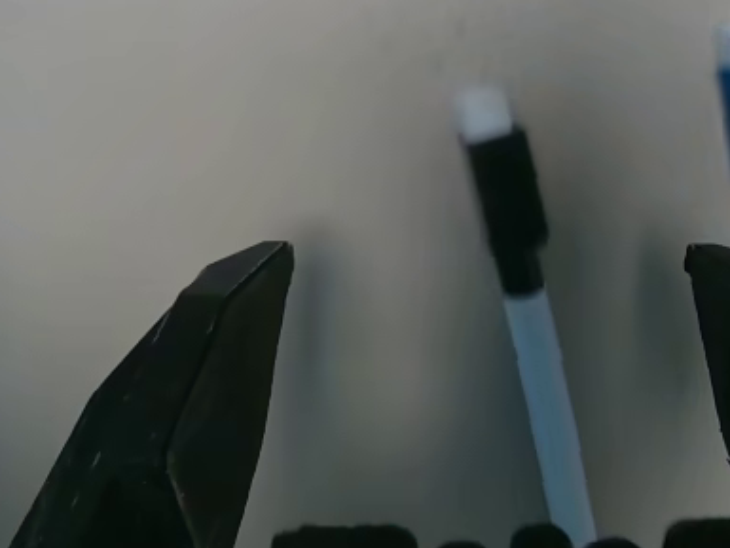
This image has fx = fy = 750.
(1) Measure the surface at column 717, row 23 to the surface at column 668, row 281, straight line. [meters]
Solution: 0.057
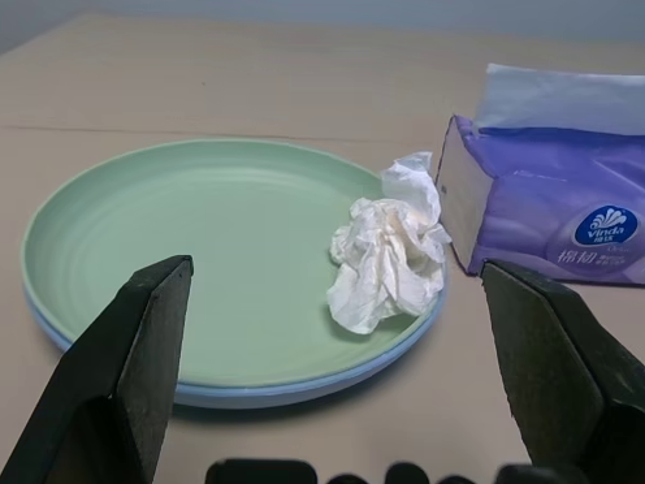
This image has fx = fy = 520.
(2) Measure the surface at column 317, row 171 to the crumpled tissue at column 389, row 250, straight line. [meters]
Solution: 0.109
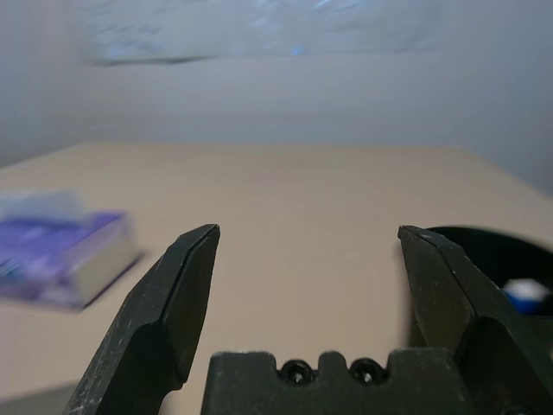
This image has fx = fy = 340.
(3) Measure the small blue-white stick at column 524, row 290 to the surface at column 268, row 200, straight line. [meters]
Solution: 0.424
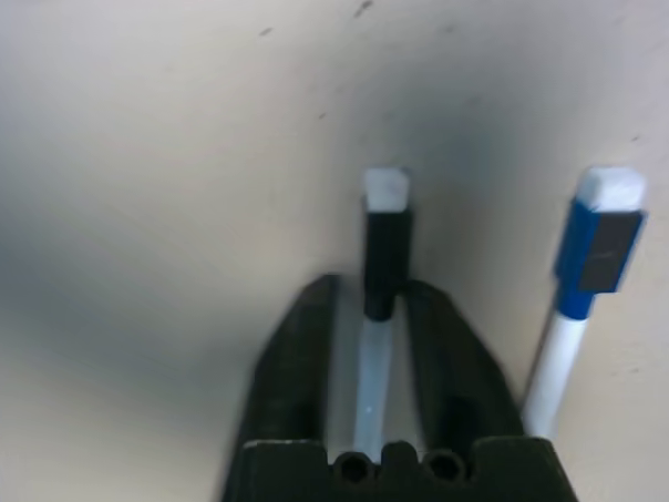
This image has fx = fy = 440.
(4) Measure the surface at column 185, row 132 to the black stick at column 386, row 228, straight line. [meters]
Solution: 0.058
